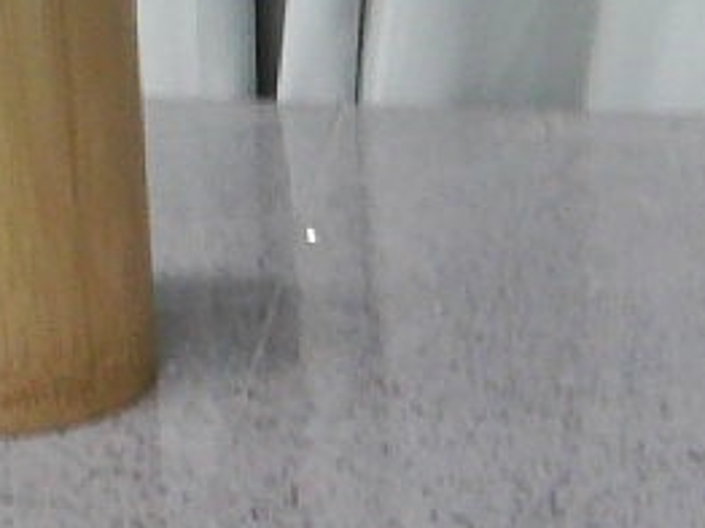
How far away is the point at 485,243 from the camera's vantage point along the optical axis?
1.625 ft

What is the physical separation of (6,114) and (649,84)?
463 millimetres

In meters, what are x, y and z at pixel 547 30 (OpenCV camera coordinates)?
(0.102, -0.122, 0.700)

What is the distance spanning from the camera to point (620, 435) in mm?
354

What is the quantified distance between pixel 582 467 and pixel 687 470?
0.087ft

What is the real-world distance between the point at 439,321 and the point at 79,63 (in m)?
0.155

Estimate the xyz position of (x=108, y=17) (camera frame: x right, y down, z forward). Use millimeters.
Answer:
(-59, -60, 326)

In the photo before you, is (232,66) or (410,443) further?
(232,66)

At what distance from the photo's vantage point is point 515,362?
1.302 feet

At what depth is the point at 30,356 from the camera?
1.112 feet

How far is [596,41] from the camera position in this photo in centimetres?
71.1

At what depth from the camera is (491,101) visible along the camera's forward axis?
0.703 m

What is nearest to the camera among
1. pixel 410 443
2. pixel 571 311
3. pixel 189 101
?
pixel 410 443

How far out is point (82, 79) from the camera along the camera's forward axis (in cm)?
32.2

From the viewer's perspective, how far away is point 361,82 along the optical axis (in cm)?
69.3

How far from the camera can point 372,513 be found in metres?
0.316

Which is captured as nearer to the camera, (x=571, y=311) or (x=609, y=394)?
(x=609, y=394)

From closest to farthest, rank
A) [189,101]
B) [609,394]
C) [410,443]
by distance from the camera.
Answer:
[410,443]
[609,394]
[189,101]

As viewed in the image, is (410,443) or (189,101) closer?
(410,443)

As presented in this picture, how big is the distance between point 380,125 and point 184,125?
0.310 ft

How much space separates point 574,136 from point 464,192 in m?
0.108

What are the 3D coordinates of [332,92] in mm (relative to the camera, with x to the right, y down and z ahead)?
(-10, -88, 689)

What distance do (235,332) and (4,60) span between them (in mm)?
132
